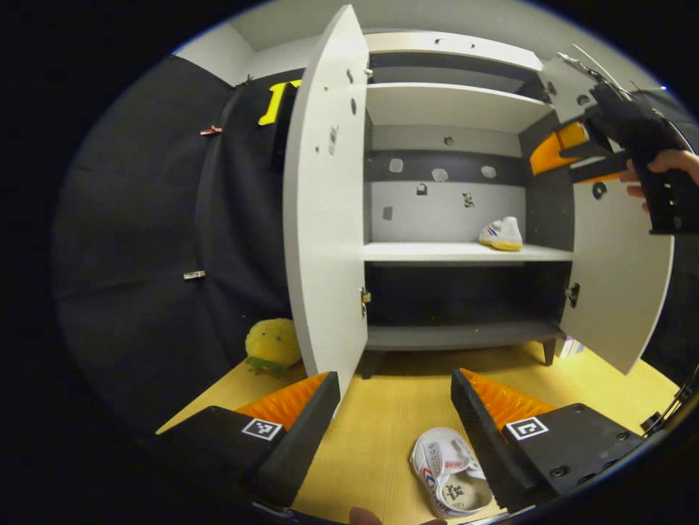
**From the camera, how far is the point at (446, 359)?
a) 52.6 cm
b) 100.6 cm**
a) 52.6 cm

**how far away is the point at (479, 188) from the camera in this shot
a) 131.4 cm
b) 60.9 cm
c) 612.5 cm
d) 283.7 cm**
b) 60.9 cm

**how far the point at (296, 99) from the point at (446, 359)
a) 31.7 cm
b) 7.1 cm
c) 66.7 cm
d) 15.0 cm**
c) 66.7 cm

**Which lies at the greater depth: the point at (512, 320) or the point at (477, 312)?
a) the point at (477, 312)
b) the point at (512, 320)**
a) the point at (477, 312)

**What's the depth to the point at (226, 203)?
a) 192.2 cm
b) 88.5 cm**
b) 88.5 cm

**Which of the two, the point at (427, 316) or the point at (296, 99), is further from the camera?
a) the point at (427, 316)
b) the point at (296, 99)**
a) the point at (427, 316)

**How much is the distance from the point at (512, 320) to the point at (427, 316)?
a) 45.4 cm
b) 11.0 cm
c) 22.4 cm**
c) 22.4 cm

